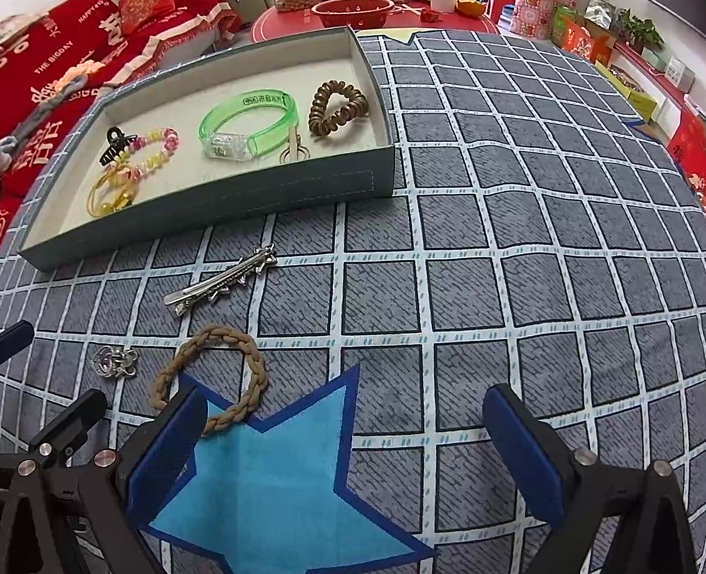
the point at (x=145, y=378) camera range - 139 mm
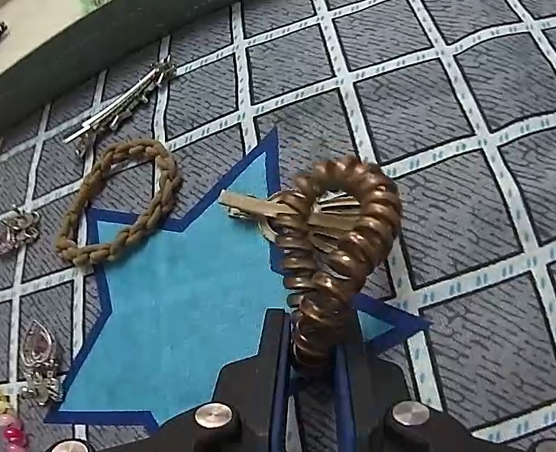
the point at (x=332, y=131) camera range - 162 mm
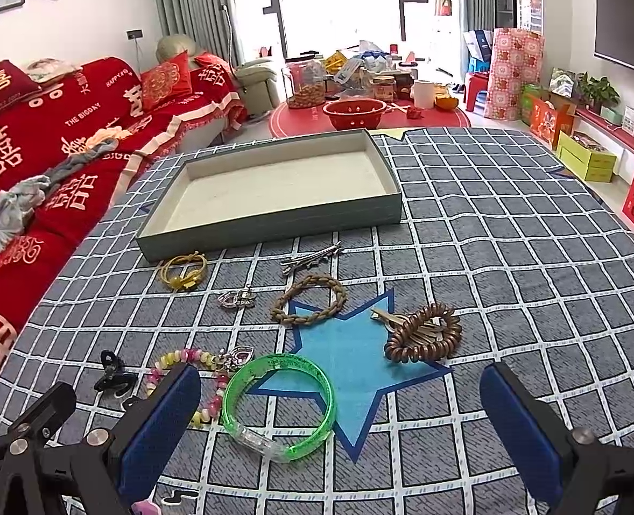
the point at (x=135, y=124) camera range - 1582 mm
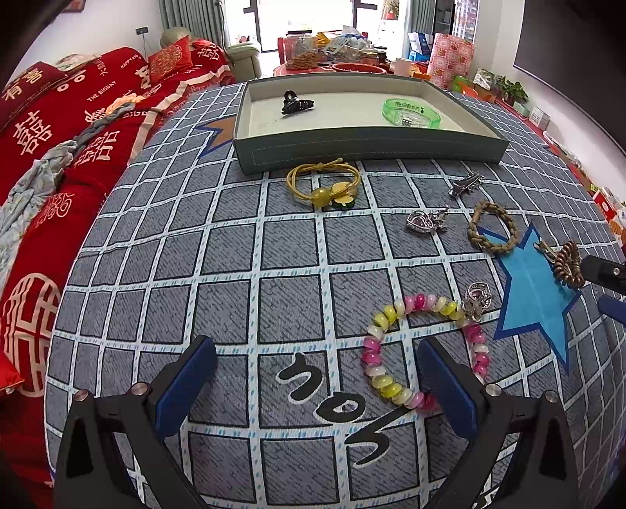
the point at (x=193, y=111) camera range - 320 mm
